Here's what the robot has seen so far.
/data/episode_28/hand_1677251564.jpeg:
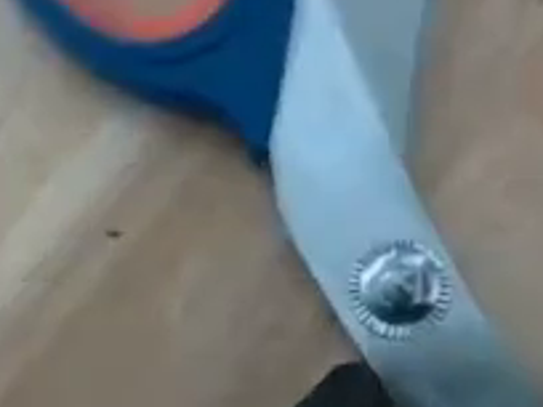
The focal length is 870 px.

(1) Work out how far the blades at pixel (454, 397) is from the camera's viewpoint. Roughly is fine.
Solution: 101 millimetres
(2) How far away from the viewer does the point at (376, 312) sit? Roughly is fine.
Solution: 103 millimetres
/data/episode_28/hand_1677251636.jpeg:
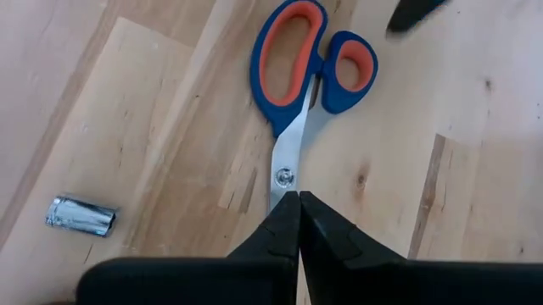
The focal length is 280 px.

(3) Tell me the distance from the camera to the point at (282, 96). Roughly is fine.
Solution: 171 millimetres
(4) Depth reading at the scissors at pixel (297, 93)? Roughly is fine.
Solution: 165 millimetres
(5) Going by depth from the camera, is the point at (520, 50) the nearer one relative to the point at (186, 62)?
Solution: No
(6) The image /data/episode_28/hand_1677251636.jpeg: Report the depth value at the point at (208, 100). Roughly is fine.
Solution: 159 millimetres
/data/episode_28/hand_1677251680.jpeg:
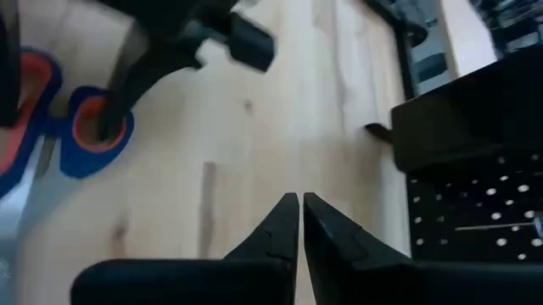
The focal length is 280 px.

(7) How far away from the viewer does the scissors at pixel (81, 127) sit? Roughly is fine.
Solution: 161 millimetres
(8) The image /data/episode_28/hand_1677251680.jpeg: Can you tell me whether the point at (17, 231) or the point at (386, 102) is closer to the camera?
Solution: The point at (17, 231)
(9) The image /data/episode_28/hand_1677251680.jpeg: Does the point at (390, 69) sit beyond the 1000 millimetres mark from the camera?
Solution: No
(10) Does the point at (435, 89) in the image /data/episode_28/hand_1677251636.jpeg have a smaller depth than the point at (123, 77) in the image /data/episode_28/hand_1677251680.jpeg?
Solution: No
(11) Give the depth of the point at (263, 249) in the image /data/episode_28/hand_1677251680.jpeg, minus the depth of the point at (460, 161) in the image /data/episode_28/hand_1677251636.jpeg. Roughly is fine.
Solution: -144 millimetres
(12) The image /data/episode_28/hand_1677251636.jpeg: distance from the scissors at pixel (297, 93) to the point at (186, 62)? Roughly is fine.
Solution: 67 millimetres
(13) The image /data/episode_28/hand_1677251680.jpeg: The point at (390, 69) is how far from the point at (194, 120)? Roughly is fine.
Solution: 383 millimetres
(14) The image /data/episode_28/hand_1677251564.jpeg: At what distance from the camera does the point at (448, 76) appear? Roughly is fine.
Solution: 108 millimetres
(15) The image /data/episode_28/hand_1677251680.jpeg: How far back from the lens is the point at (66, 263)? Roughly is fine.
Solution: 143 millimetres
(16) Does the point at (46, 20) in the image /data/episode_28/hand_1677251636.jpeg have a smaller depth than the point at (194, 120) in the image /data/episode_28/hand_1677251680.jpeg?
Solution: Yes
